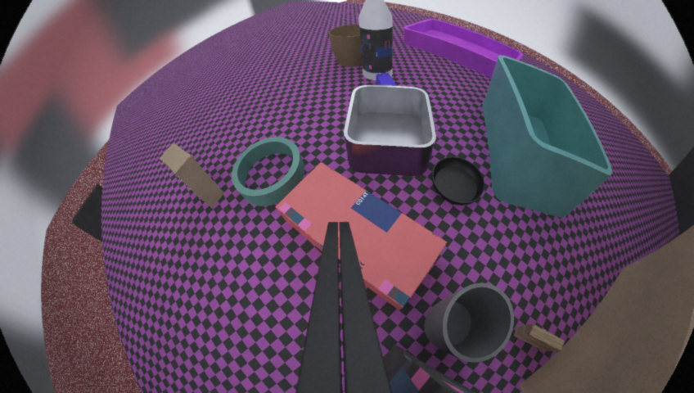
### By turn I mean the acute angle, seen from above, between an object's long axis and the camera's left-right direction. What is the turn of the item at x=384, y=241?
40 deg

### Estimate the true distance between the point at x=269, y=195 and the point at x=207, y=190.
9 centimetres

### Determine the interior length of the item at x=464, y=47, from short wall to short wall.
26 centimetres

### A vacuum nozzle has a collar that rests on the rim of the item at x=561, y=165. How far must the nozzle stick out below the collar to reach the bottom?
9 centimetres

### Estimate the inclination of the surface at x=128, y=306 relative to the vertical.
90 deg

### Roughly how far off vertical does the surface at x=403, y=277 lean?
90 deg

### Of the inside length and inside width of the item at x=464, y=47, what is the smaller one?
15 centimetres

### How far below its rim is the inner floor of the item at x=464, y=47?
3 centimetres

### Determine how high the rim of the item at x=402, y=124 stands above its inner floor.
5 centimetres

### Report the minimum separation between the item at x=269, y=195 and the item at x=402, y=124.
6 centimetres

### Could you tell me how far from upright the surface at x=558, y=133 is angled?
0 deg

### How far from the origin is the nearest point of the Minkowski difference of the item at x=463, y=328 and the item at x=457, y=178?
10 centimetres

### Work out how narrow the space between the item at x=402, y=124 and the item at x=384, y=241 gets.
3 centimetres

